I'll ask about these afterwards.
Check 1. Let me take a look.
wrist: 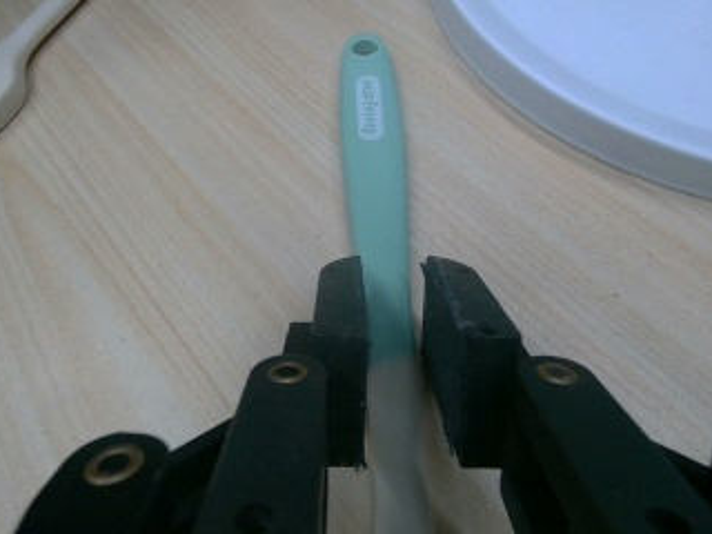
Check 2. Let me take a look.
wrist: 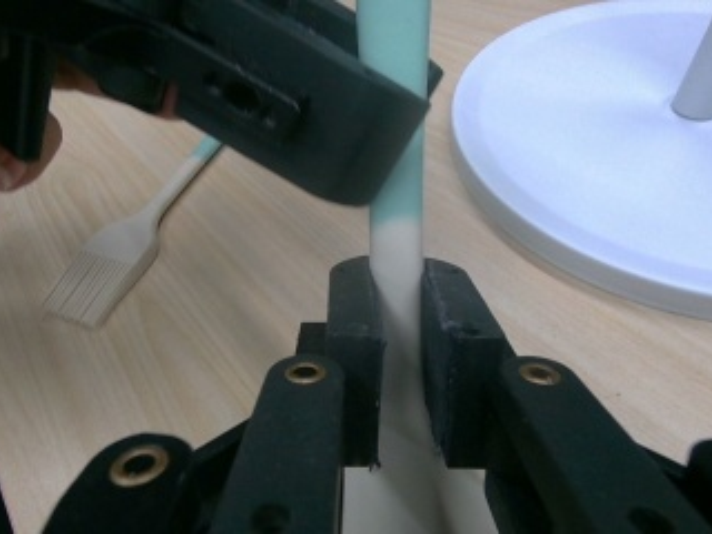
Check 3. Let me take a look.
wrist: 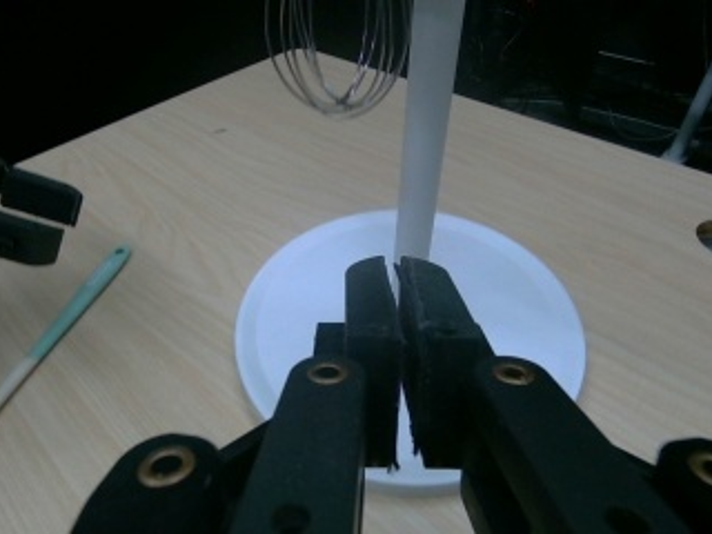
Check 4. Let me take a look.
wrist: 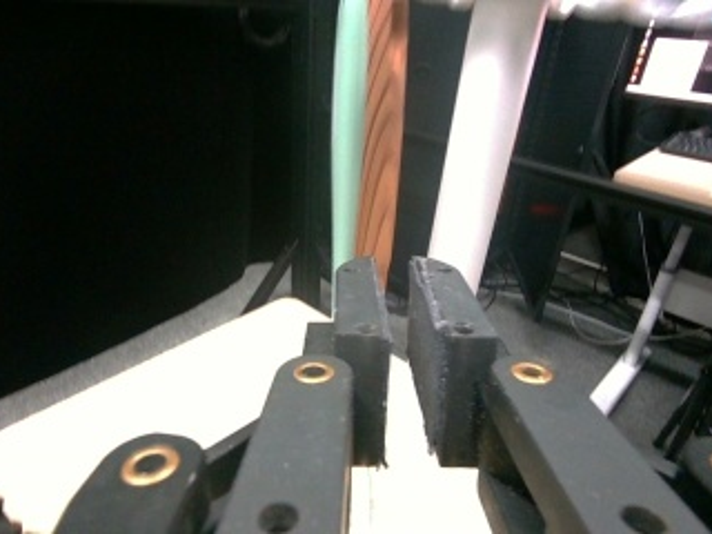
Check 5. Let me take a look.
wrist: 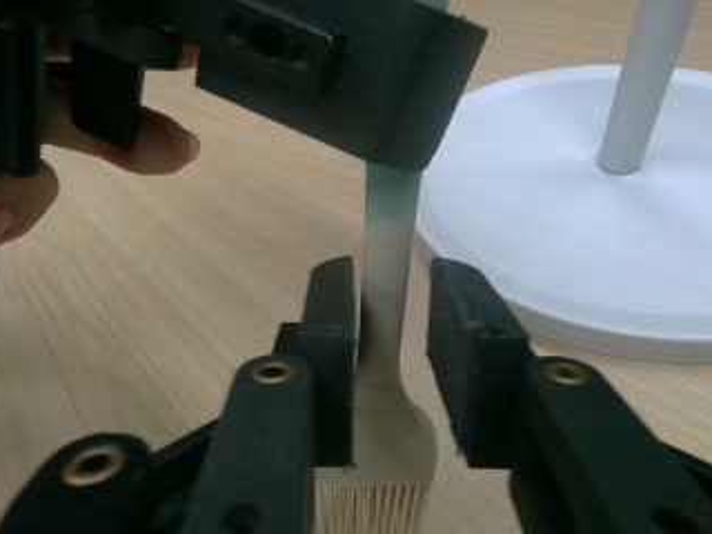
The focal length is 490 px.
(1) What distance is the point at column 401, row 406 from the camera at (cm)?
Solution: About 9.9 centimeters
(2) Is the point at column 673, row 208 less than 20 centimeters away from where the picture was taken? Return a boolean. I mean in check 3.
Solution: False
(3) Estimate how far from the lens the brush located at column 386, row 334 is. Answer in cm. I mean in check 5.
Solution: About 9.4 centimeters
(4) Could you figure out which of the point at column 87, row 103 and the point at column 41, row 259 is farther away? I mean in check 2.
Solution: The point at column 87, row 103
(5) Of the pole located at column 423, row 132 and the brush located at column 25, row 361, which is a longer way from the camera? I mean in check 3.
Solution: The brush
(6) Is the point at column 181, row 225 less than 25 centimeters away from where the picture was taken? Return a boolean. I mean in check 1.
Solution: True
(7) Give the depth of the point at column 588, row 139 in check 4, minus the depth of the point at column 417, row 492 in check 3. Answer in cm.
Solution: 124.3 centimeters
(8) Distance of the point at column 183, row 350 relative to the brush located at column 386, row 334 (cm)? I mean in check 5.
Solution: About 13.8 centimeters
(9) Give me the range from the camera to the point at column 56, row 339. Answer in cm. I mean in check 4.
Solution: About 125.2 centimeters
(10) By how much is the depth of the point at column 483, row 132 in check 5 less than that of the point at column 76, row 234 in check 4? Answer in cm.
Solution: 93.1 centimeters
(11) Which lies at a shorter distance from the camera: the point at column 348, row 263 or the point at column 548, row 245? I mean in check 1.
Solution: The point at column 348, row 263
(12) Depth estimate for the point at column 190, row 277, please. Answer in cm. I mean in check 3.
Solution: About 34.4 centimeters
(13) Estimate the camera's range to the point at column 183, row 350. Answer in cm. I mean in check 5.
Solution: About 20.4 centimeters
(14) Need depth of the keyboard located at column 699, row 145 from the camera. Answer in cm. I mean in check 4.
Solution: About 126.5 centimeters
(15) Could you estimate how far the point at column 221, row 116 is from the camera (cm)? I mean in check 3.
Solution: About 52.1 centimeters
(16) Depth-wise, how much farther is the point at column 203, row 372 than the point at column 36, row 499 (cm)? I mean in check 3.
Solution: About 5.1 centimeters
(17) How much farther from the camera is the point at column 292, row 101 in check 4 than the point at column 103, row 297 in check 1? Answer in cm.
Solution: 140.9 centimeters
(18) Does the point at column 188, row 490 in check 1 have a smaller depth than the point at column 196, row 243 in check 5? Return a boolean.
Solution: True
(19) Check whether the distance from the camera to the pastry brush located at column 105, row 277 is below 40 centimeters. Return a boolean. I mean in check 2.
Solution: True
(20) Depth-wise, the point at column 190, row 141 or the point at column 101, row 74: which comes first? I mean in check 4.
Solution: The point at column 101, row 74
